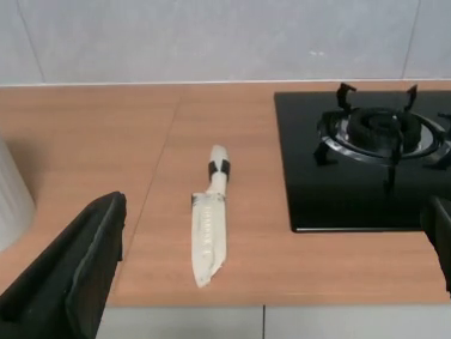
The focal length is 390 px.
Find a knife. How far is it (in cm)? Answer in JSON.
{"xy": [209, 231], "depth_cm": 46.6}
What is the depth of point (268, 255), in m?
0.456
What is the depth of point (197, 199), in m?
0.512
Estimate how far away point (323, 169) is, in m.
0.579
